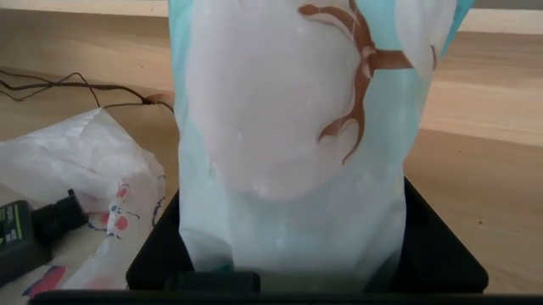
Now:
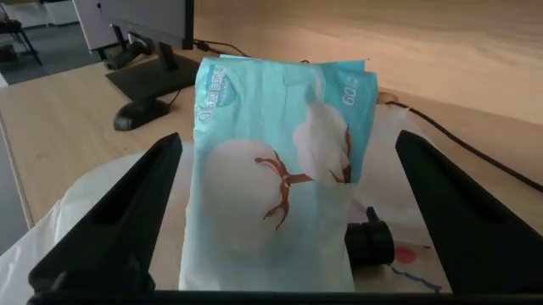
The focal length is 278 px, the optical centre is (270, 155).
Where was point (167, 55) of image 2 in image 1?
out of view
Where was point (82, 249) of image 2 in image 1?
on the gripper
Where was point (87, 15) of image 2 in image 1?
out of view
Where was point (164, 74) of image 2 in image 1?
out of view
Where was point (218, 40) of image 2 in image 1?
out of view
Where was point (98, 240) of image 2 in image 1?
on the gripper
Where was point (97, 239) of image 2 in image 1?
on the gripper
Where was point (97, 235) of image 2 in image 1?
on the gripper
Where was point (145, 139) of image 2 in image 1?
out of view
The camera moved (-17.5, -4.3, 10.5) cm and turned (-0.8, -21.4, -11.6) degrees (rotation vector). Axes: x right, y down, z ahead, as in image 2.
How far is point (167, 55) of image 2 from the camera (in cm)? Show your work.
Same point in image 1: out of view, so can't triangulate
Depth by eye: about 57.4 cm
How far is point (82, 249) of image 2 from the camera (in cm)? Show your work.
Same point in image 1: it moves with the camera, so can't triangulate
Depth by eye: about 6.8 cm
